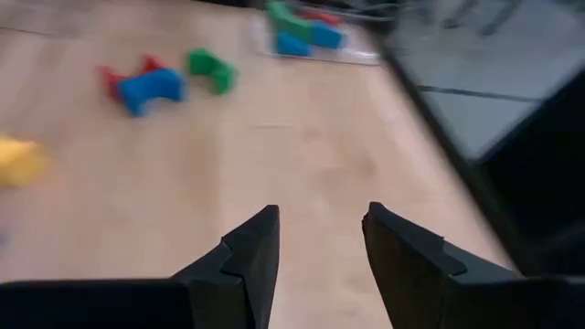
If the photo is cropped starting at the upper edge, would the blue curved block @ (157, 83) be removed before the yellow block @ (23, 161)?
Yes
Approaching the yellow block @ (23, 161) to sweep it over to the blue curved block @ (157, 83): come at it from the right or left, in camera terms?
Left
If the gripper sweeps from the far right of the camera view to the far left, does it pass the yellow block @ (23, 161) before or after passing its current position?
After
